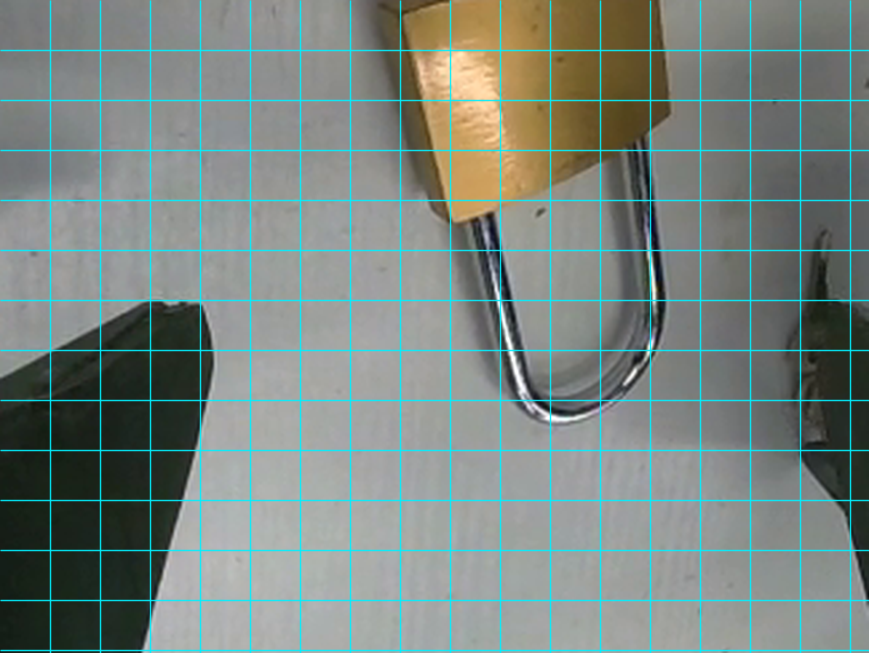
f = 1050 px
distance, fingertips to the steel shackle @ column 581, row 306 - 10cm
